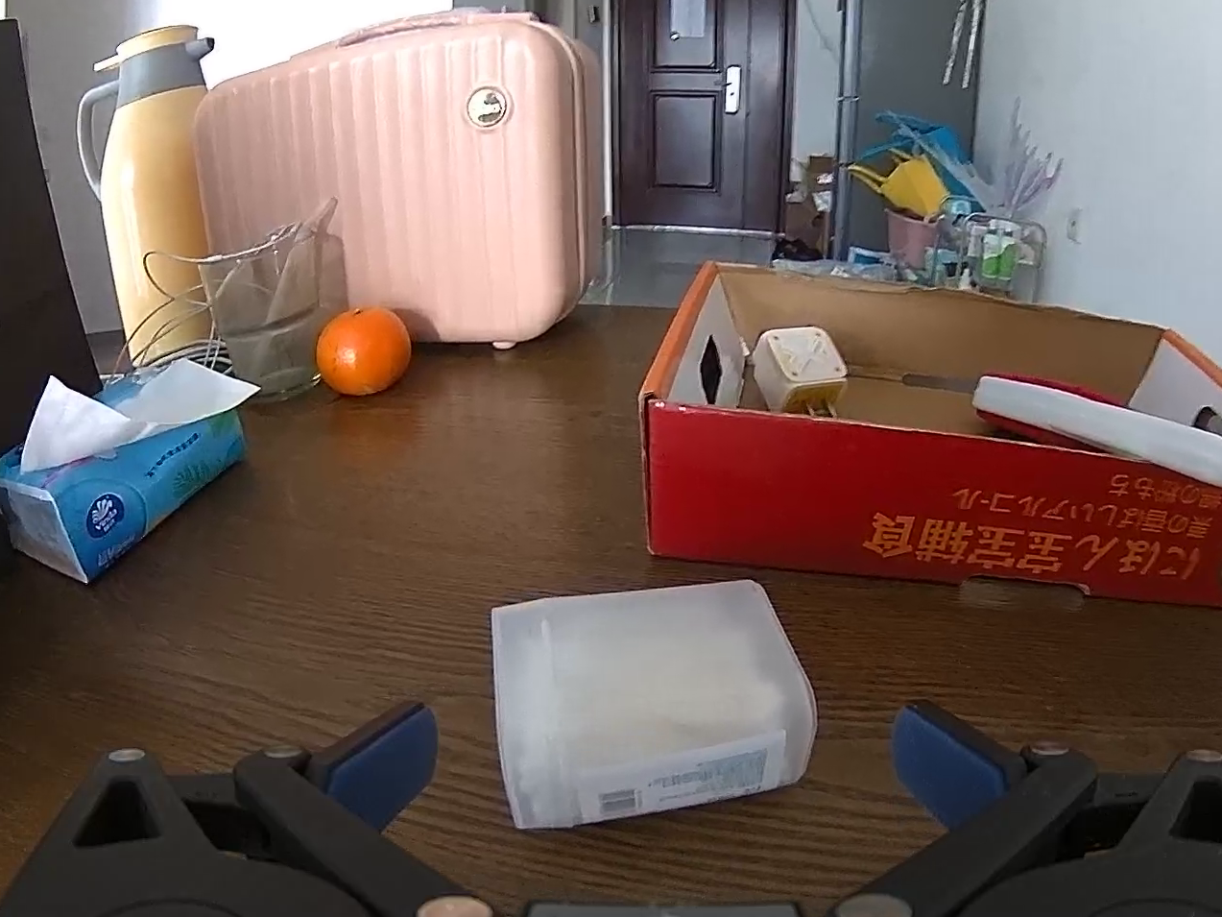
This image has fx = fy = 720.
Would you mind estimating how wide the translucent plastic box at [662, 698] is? 83mm.
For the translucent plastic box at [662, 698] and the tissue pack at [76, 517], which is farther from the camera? The tissue pack.
